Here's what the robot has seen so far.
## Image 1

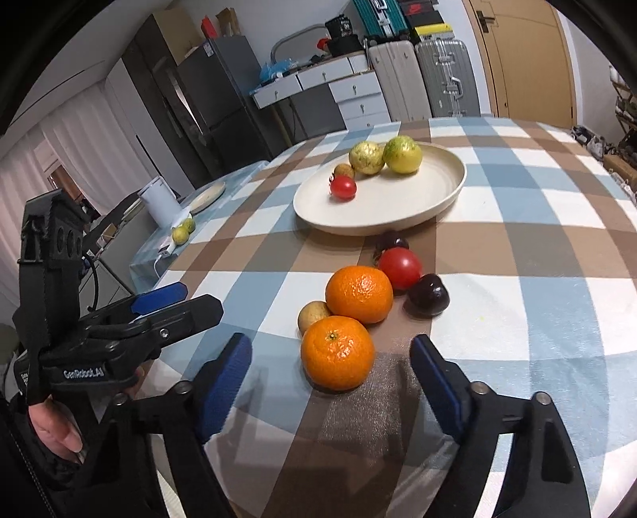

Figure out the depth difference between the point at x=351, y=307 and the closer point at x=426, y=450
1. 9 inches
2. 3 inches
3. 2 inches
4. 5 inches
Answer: 3
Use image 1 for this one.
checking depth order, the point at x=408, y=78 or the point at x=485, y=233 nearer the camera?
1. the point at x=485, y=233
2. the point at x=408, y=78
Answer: 1
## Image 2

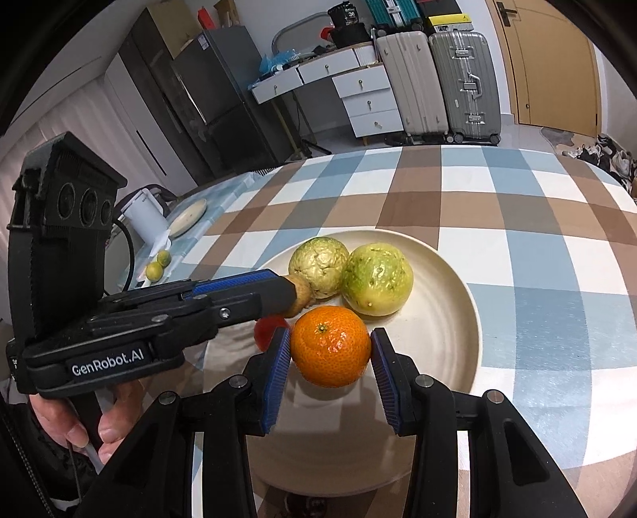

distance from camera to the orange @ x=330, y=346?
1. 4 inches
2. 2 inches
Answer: 1
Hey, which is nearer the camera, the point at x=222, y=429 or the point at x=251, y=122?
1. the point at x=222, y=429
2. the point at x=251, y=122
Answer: 1
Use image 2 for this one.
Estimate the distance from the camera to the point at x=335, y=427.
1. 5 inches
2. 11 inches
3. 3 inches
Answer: 1
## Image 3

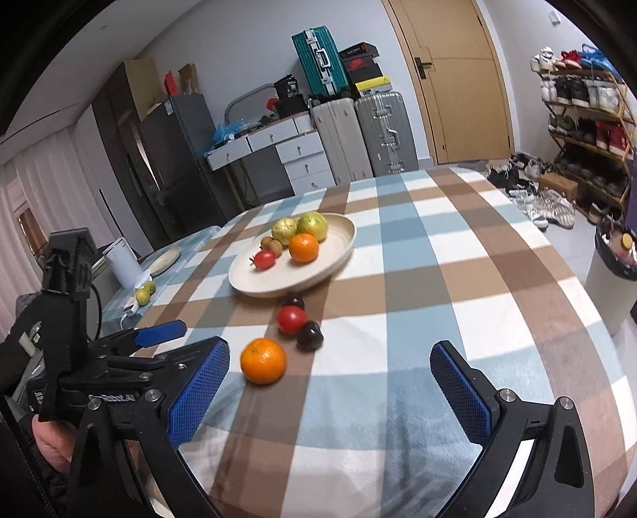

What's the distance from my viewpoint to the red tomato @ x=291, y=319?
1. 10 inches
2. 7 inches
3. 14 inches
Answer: 1
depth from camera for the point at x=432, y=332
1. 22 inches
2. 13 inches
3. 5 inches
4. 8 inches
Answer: 4
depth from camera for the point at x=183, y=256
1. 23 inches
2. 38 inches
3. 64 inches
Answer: 2
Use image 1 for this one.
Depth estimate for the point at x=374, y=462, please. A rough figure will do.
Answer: 4 inches.
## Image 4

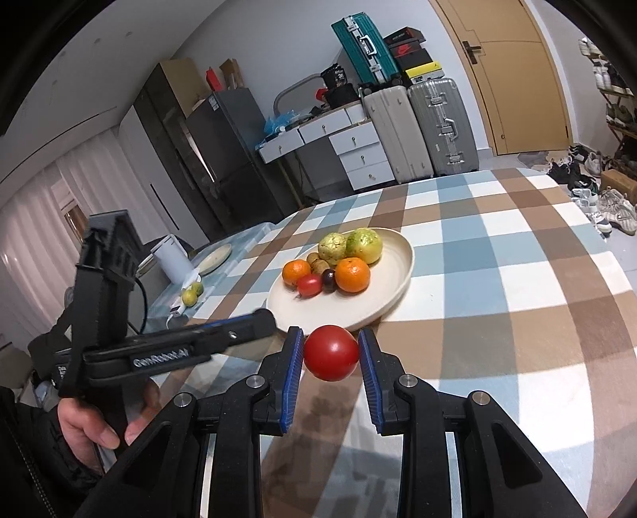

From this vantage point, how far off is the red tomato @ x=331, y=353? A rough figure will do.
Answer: 4 inches.
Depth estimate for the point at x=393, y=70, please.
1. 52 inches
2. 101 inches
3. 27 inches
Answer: 1
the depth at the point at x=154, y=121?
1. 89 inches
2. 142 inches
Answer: 1
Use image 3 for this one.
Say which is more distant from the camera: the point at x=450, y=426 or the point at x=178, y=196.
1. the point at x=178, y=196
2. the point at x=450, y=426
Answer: 1
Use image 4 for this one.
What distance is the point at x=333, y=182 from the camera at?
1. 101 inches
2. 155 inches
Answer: 1
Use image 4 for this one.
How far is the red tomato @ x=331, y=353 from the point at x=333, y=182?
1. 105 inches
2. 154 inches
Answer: 1
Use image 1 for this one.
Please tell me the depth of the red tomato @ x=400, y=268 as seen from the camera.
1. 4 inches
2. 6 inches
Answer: 2
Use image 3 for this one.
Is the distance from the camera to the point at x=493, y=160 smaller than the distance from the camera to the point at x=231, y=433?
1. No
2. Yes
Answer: 1
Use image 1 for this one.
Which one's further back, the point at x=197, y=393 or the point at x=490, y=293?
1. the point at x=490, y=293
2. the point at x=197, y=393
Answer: 1
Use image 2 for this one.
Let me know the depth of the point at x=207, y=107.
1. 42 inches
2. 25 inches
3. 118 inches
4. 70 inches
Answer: 4
